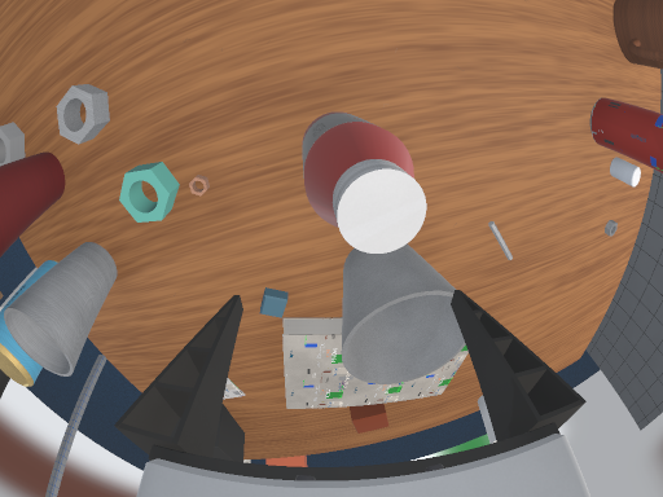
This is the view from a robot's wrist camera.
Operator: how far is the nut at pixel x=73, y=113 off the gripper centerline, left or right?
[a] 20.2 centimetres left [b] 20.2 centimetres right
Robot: [a]
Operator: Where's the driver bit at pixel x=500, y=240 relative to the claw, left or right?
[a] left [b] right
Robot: [b]
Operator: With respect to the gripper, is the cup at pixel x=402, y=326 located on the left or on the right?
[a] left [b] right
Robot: [b]
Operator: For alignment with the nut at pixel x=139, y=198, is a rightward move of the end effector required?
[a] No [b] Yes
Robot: [a]
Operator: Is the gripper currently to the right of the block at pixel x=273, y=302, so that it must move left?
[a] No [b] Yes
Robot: [b]
